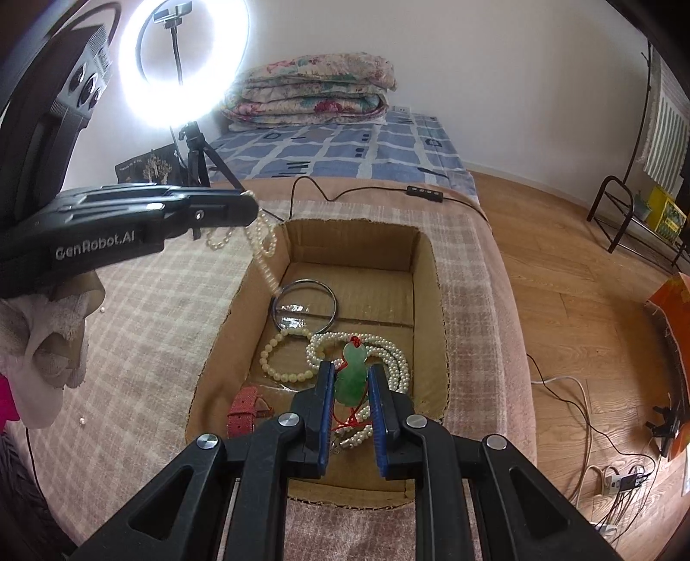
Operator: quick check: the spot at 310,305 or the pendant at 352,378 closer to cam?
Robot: The nearer one is the pendant at 352,378.
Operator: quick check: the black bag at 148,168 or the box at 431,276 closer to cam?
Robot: The nearer one is the box.
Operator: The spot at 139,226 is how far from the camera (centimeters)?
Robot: Roughly 6.3 centimeters.
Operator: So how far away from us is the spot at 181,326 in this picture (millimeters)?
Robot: Approximately 276 millimeters.
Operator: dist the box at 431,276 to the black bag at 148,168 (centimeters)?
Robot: Best guess: 59.3 centimeters.
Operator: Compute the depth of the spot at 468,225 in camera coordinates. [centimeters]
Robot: It's 37.8 centimeters away.
